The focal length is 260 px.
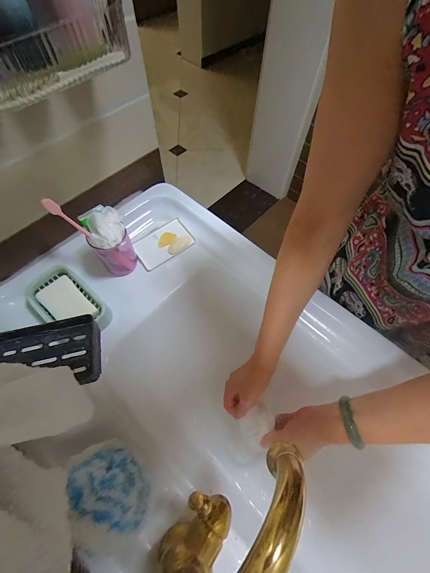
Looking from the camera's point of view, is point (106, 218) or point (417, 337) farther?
point (417, 337)

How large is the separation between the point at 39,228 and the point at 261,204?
4.665 ft

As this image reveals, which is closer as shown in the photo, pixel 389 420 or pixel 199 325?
pixel 389 420

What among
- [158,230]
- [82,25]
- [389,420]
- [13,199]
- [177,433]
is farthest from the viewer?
[158,230]

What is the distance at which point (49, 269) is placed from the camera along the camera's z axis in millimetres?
480

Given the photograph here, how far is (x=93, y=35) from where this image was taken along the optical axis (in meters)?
0.299

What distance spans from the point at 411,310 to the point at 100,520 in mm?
591

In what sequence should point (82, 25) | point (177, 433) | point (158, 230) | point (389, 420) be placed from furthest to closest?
1. point (158, 230)
2. point (177, 433)
3. point (389, 420)
4. point (82, 25)

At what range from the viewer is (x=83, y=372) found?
29.3 centimetres

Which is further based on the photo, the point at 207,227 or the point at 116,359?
the point at 207,227

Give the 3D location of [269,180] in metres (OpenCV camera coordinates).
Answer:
(0.366, -0.722, 1.734)

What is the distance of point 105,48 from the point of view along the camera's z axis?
29.8cm

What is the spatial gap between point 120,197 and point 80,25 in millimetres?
310

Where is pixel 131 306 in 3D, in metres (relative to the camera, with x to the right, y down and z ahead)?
(-0.159, 0.039, 0.485)

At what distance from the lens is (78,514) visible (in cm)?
24.1

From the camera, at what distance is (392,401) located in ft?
1.053

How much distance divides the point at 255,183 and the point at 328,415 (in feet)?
5.311

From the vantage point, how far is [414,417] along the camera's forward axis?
298mm

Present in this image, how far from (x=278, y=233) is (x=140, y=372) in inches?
51.84

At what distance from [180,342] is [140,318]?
0.100 meters

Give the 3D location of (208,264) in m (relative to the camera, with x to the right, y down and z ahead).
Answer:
(-0.013, -0.043, 0.513)

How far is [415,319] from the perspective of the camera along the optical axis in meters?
0.494

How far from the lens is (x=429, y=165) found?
238 mm
